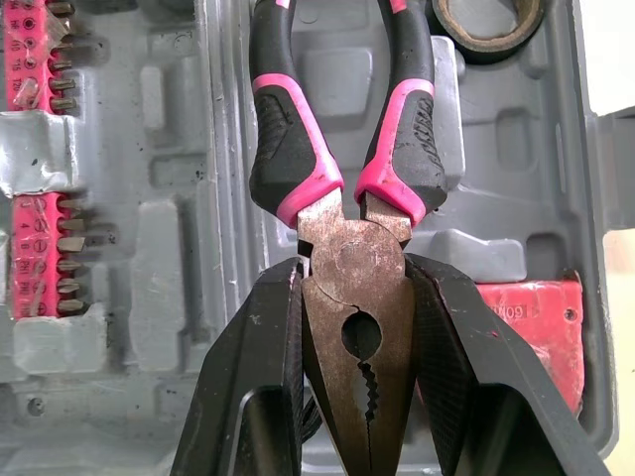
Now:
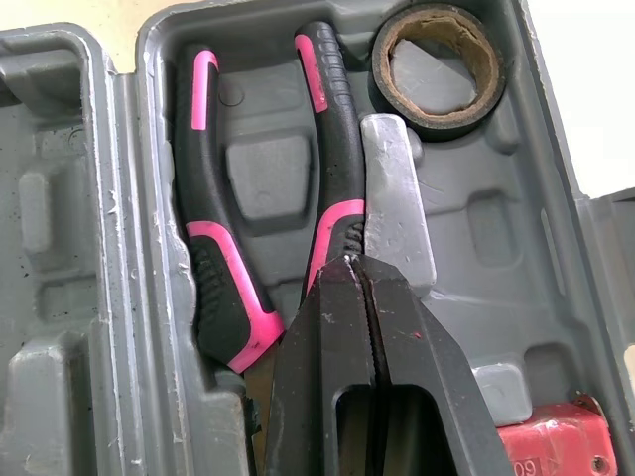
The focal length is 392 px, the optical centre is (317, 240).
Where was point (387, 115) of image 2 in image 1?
[440, 37]
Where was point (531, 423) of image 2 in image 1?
[524, 282]
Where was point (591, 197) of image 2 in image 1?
[598, 115]
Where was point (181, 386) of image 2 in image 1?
[265, 233]
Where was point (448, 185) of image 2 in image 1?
[483, 101]
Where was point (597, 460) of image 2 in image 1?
[569, 311]
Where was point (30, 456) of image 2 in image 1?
[155, 274]
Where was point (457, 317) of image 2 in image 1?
[478, 206]
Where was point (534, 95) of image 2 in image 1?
[565, 27]
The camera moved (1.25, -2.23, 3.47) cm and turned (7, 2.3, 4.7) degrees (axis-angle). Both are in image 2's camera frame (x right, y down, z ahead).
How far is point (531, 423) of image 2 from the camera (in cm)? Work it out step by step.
Same point in image 1: (524, 282)
Lens distortion: small
With the camera's turn undone = (524, 282) rotated by (-7, -2.3, -4.7) degrees = (512, 313)
Shift in y = 313 - 423 = -110 px
Pixels from centre = 313 - 240 = 73 px
Depth = (focal length * move down - pixels from centre * move ahead) / shift = (392 * (-2.23) - 73 * 3.47) / (-110) = (-874.16 - 253.31) / (-110) = -1127.47 / (-110) = 10.2 cm
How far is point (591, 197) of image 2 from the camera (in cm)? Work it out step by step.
Same point in image 1: (598, 115)
Lens distortion: small
With the camera's turn undone = (598, 115) rotated by (-7, -2.3, -4.7) degrees = (558, 148)
Shift in y = 148 - 197 = -49 px
Pixels from centre = 148 - 240 = -92 px
Depth = (focal length * move down - pixels from centre * move ahead) / shift = (392 * (-2.23) - (-92) * 3.47) / (-49) = (-874.16 - (-319.24)) / (-49) = -554.92 / (-49) = 11.3 cm
